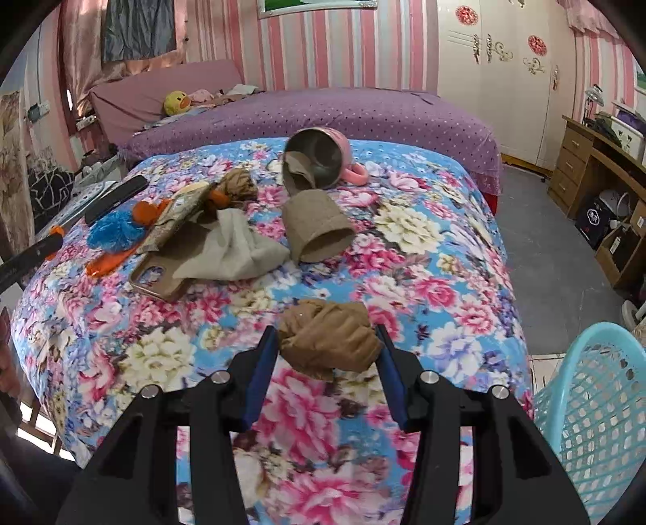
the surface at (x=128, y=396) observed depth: 4.5 inches
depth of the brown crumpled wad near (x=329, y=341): 3.9 inches
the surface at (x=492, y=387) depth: 2.4 inches
